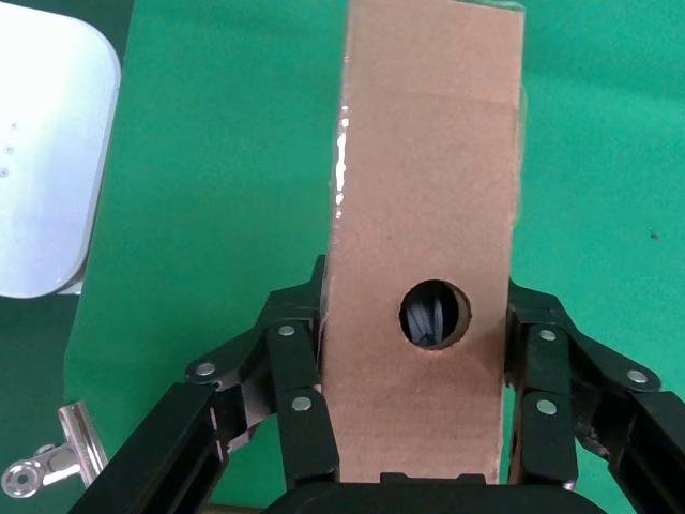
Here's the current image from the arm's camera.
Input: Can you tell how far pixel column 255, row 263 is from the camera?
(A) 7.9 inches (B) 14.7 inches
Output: (B) 14.7 inches
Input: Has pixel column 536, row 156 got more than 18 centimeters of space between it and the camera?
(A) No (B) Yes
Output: (B) Yes
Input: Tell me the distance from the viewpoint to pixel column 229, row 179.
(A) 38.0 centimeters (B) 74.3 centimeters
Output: (A) 38.0 centimeters
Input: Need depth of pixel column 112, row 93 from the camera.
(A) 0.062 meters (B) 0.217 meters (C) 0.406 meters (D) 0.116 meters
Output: (C) 0.406 meters
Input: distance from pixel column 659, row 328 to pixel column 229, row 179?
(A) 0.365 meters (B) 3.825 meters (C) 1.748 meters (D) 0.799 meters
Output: (A) 0.365 meters
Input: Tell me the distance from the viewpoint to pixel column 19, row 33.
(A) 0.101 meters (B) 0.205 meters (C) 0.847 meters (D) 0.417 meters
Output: (D) 0.417 meters
